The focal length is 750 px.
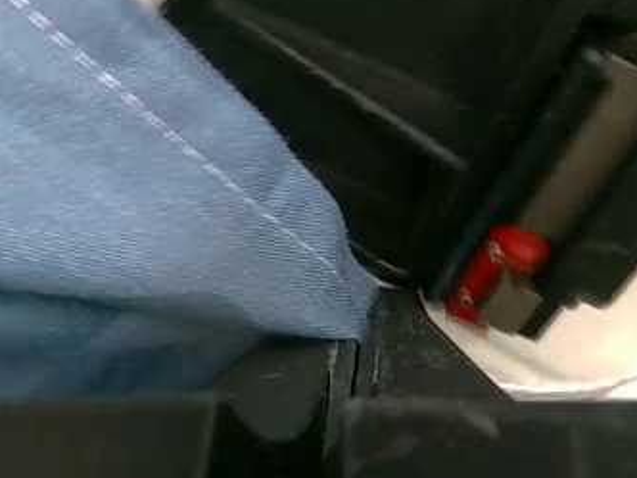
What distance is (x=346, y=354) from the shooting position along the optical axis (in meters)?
0.097

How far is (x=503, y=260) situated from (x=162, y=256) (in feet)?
0.159

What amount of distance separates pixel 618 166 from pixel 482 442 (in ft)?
0.235

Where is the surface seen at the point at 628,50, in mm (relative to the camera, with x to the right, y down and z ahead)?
(39, -23, 89)

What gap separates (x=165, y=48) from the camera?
0.369ft

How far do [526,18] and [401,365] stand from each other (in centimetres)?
5.0

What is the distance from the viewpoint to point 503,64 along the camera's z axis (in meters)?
0.104

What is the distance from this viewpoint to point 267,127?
4.52 inches

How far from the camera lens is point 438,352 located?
0.310 ft

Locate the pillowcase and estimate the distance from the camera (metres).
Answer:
(16, 133), 0.107 metres

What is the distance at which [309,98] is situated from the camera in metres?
0.115

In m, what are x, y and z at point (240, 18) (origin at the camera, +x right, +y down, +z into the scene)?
(-0.012, -0.034, 0.115)

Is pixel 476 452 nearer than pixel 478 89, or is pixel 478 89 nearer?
pixel 476 452

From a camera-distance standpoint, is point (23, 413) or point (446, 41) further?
point (446, 41)

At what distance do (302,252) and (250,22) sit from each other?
3.6cm

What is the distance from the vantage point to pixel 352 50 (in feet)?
0.365

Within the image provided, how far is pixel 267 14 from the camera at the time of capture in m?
0.115

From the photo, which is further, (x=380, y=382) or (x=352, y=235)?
(x=352, y=235)
